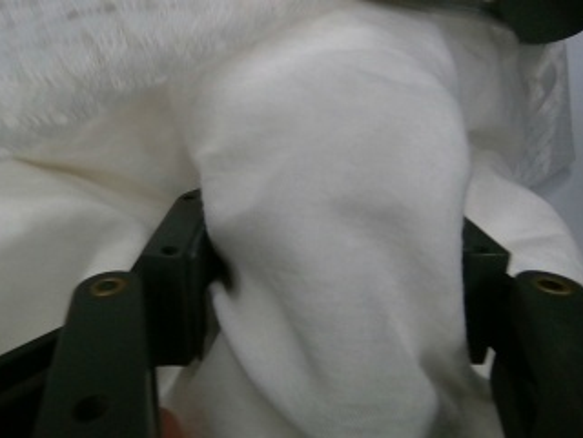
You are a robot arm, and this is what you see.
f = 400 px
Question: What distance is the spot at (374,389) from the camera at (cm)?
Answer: ~6.7 cm

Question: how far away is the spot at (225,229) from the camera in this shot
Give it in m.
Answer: ~0.079 m

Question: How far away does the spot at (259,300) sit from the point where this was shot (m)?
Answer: ~0.077 m

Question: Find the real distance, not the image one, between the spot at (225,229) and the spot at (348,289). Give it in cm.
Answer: ~2.8 cm

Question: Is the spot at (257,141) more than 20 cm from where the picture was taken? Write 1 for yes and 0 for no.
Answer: 0

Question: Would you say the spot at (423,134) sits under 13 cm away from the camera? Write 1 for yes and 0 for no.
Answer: 1

